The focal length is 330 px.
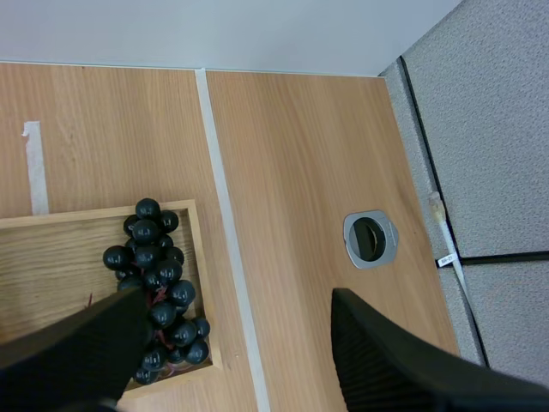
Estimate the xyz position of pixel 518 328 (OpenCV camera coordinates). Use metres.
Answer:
(0.275, 0.135, 0.374)

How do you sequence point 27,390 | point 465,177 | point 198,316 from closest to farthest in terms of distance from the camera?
1. point 27,390
2. point 198,316
3. point 465,177

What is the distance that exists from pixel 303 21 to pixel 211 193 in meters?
0.200

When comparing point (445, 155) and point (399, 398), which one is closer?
point (399, 398)

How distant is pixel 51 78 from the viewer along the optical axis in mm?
317

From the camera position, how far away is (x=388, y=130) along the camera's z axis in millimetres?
466

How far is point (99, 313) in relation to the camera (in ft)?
0.293

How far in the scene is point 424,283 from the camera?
0.435m

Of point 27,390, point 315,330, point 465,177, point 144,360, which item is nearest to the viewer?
point 27,390

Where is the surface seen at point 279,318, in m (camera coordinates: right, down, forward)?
(0.003, 0.116, 0.351)

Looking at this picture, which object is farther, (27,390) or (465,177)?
(465,177)

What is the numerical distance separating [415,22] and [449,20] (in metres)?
0.040

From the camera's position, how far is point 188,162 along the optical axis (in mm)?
350

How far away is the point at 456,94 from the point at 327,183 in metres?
0.183

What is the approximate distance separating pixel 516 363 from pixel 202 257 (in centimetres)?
38.0

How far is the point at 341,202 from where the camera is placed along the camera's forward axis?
1.353ft

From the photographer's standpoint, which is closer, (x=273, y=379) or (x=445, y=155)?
(x=273, y=379)

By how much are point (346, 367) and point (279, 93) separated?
14.53 inches

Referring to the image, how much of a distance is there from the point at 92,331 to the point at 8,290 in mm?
248

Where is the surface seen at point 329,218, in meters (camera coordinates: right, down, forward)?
(0.064, 0.011, 0.401)

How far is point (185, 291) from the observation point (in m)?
0.265

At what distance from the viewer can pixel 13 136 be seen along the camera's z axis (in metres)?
0.295

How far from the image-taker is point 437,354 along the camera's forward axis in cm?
6.9
